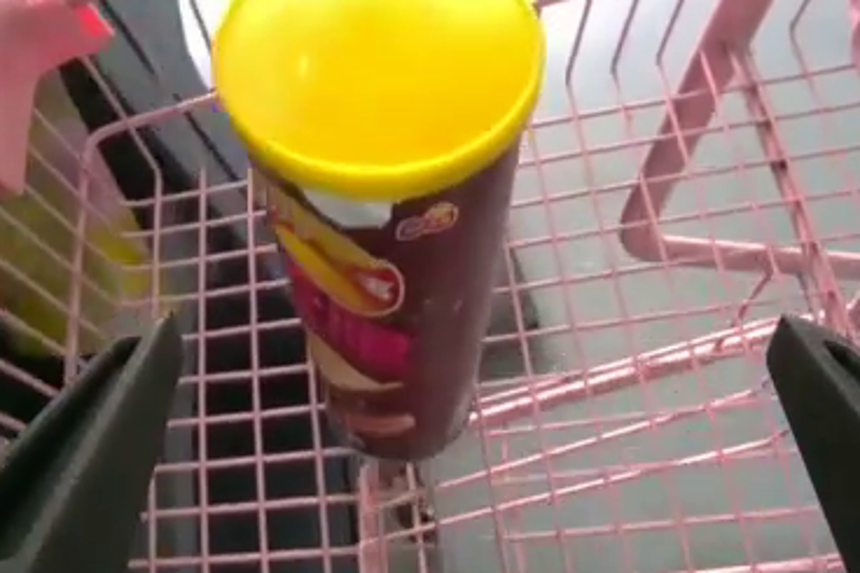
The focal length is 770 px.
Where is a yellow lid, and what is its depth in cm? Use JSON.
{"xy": [382, 40], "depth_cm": 15.9}
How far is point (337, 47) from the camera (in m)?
0.16
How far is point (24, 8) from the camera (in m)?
0.30
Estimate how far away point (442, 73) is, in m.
0.16
